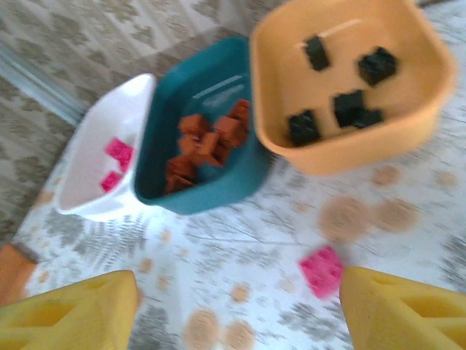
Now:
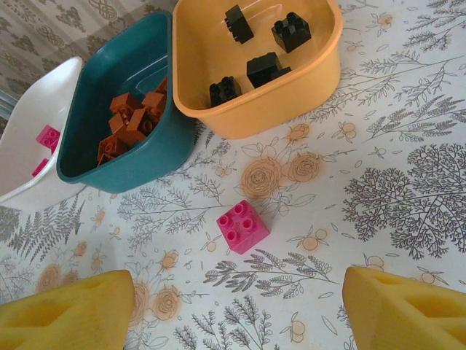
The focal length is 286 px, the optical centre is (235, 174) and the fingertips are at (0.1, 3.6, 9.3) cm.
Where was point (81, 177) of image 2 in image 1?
[157, 200]
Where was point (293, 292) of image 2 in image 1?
out of view
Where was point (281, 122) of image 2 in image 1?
[365, 162]
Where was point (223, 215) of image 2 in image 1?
[305, 257]
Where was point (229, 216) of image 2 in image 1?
[313, 260]
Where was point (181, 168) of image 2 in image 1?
[253, 197]
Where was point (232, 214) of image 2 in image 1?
[317, 258]
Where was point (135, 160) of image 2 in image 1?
[212, 189]
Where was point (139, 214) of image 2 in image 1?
[207, 239]
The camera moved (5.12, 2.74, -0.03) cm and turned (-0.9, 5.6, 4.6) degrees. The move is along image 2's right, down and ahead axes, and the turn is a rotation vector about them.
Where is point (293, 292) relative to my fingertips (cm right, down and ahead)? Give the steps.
Match in image 1: out of view, so can't triangulate
Depth: about 21.0 cm
Right of the camera = (x - centre x) * depth / focal length = (293 - 235) * 21.0 / 286 = 4.3 cm
Down from the camera = (y - centre y) * depth / focal length = (292 - 174) * 21.0 / 286 = 8.7 cm
Offset = (right, down, depth) - fingertips = (4.3, 8.7, 21.0) - (0.1, 3.6, 9.3) = (4.2, 5.1, 11.7) cm
Between the fingers? no
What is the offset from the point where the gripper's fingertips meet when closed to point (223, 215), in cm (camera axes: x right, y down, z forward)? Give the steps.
Match in image 1: (305, 257)
Lens distortion: small
Corrected for the turn = (305, 257) rotated by (0.9, -5.6, -4.6) degrees = (282, 246)
Disparity in x = 282 - 223 = 59 px
Pixels from centre = 282 - 235 = 47 px
Depth = (focal length * move right - pixels from centre * move ahead) / disparity = (286 * 5.12 - 47 * (-0.03)) / 59 = (1464.32 - (-1.41)) / 59 = 1465.73 / 59 = 24.8 cm
Right of the camera = (x - centre x) * depth / focal length = (223 - 235) * 24.8 / 286 = -1.0 cm
Down from the camera = (y - centre y) * depth / focal length = (215 - 174) * 24.8 / 286 = 3.6 cm
Offset = (right, down, depth) - fingertips = (-1.0, 3.6, 24.8) - (0.1, 3.6, 9.3) = (-1.1, 0.0, 15.5) cm
Between the fingers? no
